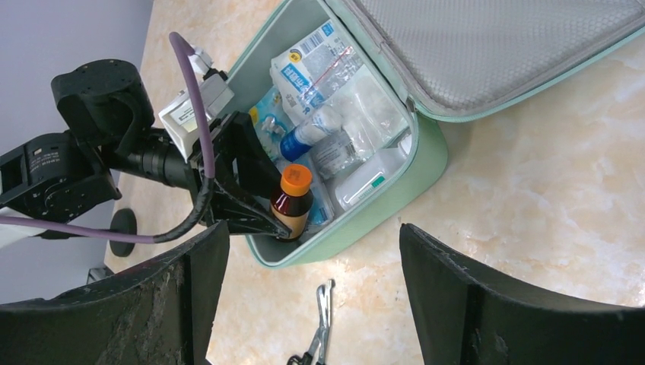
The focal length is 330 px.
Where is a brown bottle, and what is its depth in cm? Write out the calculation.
Location: (292, 198)
Opposite edges: (271, 203), (312, 203)
Size in the image = 312 - 271 = 41 px
Actual size ≈ 4.2 cm
Depth = focal length · actual size / size in the image = 330 · 4.2 / 41 = 33.8 cm
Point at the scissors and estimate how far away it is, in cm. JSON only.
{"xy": [323, 292], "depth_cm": 39.8}
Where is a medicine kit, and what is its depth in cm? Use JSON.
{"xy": [455, 57], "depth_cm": 25.5}
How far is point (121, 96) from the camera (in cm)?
27.5
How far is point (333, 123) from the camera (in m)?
0.358
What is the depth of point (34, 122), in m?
0.698
